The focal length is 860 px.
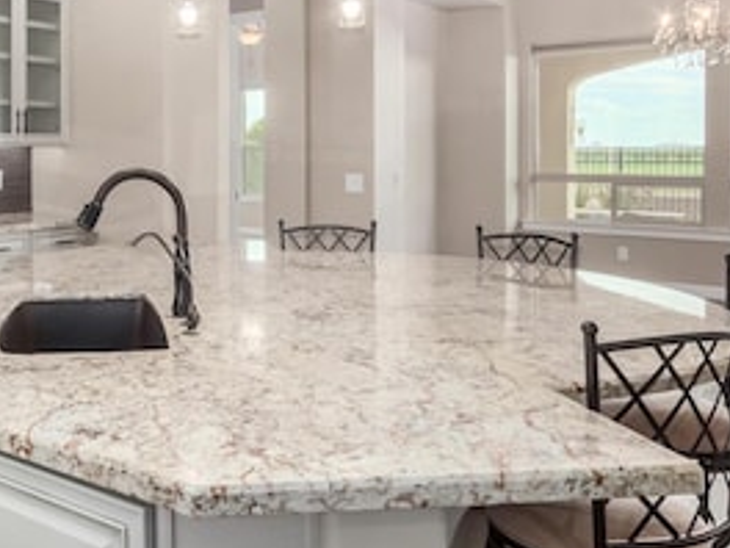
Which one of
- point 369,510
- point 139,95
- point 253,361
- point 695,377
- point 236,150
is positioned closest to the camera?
point 369,510

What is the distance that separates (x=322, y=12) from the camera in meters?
5.22

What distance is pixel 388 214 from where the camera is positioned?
17.8 ft

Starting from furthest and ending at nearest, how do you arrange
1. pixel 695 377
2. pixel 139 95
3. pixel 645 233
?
pixel 645 233 → pixel 139 95 → pixel 695 377

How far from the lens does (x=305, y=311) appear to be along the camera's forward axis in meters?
2.26

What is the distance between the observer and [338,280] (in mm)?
2777

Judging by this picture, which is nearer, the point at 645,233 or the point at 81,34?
the point at 81,34

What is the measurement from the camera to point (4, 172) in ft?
15.8

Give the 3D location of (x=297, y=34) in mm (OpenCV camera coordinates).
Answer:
(-418, -1499, 5288)

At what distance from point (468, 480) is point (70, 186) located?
13.8 ft

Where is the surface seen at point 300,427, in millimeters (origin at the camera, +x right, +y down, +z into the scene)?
(-105, 226, 1341)

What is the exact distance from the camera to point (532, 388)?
165cm

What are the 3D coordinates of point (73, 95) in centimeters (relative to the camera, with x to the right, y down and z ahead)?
(-171, -104, 478)

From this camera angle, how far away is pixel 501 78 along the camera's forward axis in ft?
26.2

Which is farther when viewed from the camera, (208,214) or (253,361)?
(208,214)

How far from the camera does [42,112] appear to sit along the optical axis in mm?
4596

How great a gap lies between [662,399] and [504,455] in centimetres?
121

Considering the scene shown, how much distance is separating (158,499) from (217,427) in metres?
0.21

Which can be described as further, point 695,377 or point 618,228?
point 618,228

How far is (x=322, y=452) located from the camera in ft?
4.08

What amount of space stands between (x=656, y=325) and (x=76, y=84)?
11.8ft

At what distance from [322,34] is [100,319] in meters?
3.48

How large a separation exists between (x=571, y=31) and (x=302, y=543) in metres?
7.57
